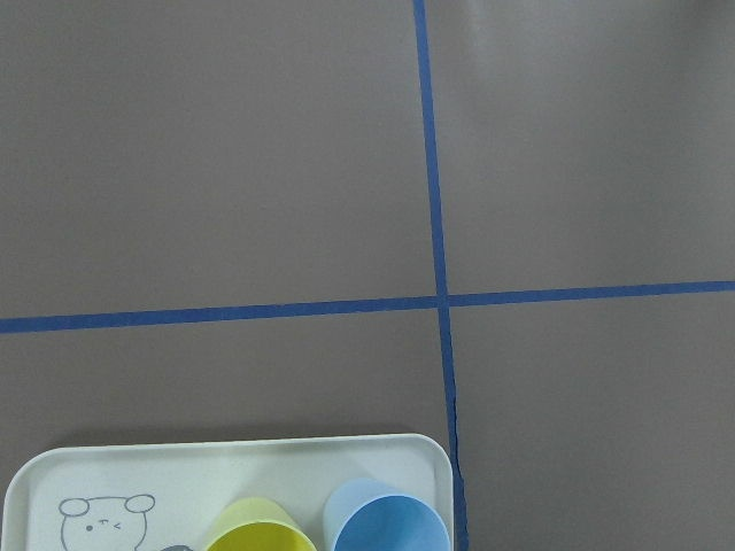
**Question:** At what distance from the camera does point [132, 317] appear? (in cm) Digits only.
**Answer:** 38.2

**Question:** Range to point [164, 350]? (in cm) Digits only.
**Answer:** 38.4

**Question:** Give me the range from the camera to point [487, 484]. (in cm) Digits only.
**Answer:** 43.3

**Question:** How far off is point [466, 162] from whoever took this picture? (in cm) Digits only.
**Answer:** 46.1

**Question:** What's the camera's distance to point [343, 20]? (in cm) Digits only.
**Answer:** 44.8

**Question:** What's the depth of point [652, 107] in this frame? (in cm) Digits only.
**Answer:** 51.9

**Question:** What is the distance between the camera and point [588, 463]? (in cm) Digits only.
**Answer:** 45.8

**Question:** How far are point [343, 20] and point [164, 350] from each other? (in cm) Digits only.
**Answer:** 30.4

